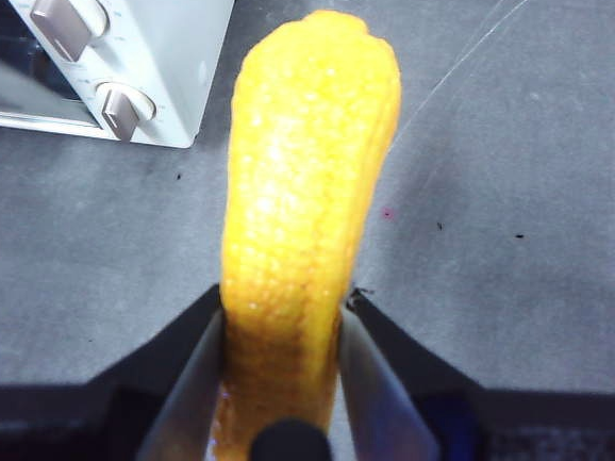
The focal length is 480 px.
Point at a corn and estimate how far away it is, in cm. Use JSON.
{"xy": [315, 101], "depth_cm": 9.7}
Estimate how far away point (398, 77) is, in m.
0.107
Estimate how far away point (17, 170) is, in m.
0.378
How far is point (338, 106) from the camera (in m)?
0.097
